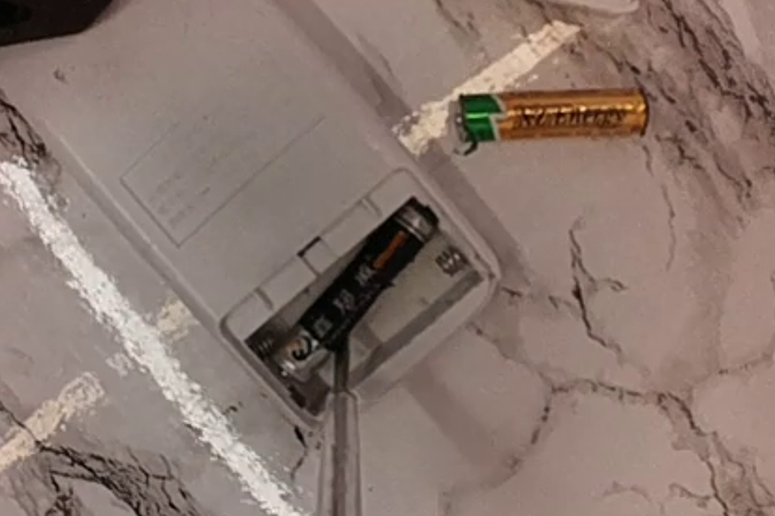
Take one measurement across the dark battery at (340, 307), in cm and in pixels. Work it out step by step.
Actual size: about 4.4 cm
Edges: (283, 375), (426, 206)
Size in pixels = sqrt((426 - 283)^2 + (375 - 206)^2) = 221 px
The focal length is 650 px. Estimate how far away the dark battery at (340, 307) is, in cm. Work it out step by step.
Distance = focal length * actual size / size in pixels = 650 * 4.4 / 221 = 12.9 cm
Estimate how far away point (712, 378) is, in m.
0.143
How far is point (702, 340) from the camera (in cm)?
14.1
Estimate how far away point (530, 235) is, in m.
0.138
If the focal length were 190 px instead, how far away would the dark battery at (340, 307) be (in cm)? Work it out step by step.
Distance = focal length * actual size / size in pixels = 190 * 4.4 / 221 = 3.8 cm
